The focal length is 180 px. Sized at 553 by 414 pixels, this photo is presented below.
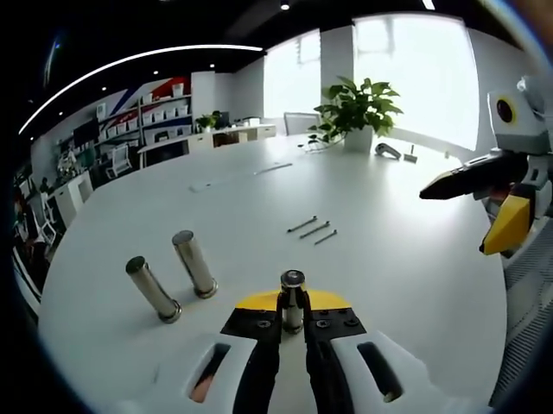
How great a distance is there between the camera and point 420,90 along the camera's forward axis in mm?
1468

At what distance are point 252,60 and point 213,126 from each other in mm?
2566

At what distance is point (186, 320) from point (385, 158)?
807 mm

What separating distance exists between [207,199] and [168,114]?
5037mm

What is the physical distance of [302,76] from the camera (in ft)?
9.126

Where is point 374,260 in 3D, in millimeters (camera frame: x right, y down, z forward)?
(98, 56, 188)

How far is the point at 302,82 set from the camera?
283.6cm

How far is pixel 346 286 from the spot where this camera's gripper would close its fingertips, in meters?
0.070

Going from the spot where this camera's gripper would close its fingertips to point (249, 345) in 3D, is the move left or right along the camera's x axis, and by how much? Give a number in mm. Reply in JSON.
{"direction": "left", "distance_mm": 18}

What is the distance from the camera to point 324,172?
469 mm

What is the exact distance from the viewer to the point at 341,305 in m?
0.082

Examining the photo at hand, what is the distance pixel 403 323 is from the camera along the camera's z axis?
0.113 m

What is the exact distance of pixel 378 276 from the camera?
0.166 meters

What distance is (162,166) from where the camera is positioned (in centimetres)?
66.4

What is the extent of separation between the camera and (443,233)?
0.218 metres

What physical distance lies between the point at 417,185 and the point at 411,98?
7.210ft

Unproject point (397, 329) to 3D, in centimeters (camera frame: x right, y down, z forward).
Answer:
(9.2, 10.1, 10.9)

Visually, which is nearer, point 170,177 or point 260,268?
point 260,268

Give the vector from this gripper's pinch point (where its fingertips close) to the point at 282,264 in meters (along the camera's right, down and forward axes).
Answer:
(-0.009, -0.001, 0.074)

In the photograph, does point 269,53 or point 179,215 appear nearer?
point 179,215

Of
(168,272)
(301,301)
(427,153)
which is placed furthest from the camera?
(427,153)

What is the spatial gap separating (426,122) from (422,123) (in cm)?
5.3

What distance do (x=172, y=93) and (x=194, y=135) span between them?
9.850 feet

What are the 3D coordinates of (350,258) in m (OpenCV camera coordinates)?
(0.070, 0.054, 0.193)

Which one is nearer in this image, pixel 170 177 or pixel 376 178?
pixel 376 178

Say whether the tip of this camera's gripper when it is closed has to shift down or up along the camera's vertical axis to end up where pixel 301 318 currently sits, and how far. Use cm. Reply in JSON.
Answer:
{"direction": "down", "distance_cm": 1.9}

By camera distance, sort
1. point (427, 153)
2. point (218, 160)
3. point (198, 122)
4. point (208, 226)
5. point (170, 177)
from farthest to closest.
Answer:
point (198, 122) → point (427, 153) → point (218, 160) → point (170, 177) → point (208, 226)
